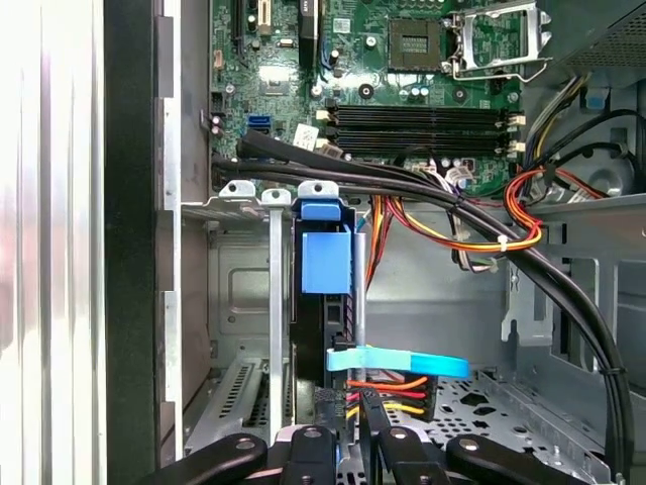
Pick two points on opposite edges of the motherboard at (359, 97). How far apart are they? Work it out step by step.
Physical span: about 24.2 cm
Endpoints: (211, 97), (519, 97)
Span in the image = 519 - 211 = 308 px
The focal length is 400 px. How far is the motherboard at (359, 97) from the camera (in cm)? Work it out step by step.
Depth = focal length * physical span / span in the image = 400 * 24.2 / 308 = 31.4 cm
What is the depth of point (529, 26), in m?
0.296
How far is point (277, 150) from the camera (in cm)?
24.6
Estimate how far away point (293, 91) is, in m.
0.308
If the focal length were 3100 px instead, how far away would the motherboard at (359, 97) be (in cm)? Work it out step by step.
Depth = focal length * physical span / span in the image = 3100 * 24.2 / 308 = 243.6 cm
